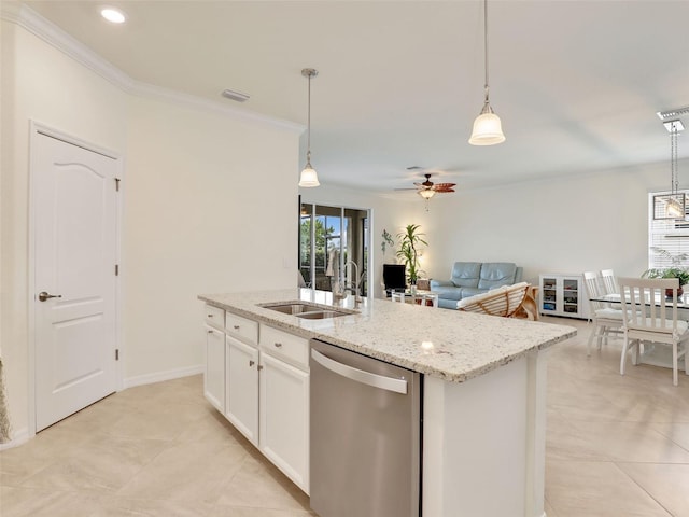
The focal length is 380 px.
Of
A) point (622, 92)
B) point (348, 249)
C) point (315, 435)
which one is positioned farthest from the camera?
point (348, 249)

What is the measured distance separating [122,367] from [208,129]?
235cm

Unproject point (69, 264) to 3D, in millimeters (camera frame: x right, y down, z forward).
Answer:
(-2014, 43, 2797)

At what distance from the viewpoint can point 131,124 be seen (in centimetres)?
338

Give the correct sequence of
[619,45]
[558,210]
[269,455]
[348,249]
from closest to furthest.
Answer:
1. [269,455]
2. [619,45]
3. [558,210]
4. [348,249]

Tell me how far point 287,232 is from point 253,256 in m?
0.51

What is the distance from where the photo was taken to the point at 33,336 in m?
2.52

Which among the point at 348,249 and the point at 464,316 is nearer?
the point at 464,316

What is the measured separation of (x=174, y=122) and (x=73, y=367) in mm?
2262

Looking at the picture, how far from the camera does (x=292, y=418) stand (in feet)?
6.10

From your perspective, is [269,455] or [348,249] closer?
[269,455]

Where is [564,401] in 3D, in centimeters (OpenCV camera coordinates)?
(182, 118, 315)

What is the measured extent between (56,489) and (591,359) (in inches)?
195

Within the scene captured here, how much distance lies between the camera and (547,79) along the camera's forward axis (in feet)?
10.5

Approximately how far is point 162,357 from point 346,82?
2978 mm

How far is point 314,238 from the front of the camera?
8.08 metres

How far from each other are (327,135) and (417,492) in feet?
13.8

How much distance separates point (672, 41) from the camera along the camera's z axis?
2652mm

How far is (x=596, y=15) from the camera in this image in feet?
7.79

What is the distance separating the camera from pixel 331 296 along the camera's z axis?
9.56 ft

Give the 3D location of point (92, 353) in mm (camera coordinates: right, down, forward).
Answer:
(-2000, 755, 3025)

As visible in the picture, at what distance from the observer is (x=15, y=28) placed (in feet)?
7.80

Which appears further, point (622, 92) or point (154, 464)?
point (622, 92)
